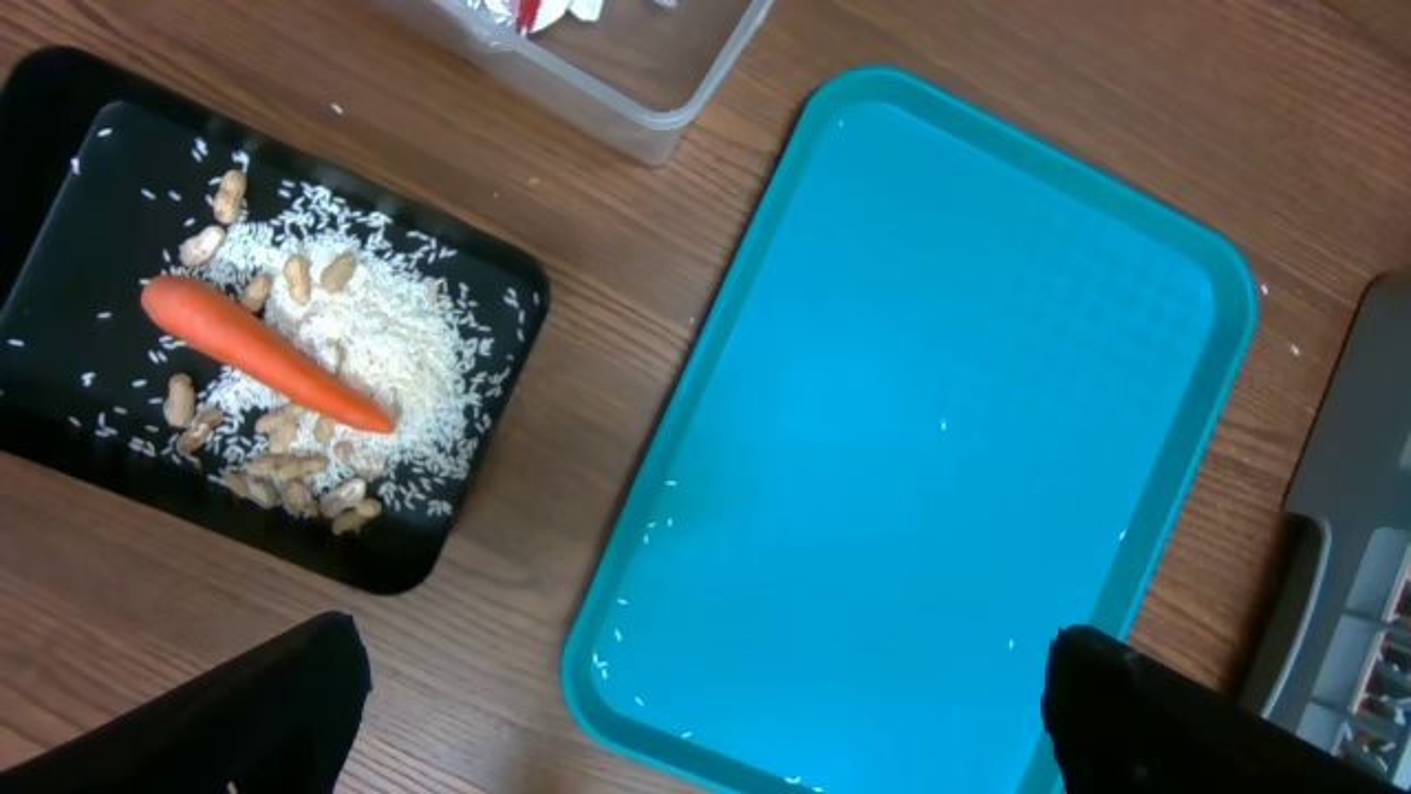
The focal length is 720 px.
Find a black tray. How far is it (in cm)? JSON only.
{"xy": [67, 133], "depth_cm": 36.1}
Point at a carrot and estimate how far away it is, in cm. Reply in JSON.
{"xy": [265, 353], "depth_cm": 35.5}
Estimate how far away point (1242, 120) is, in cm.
44.5
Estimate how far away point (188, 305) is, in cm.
34.7
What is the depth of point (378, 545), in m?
0.387
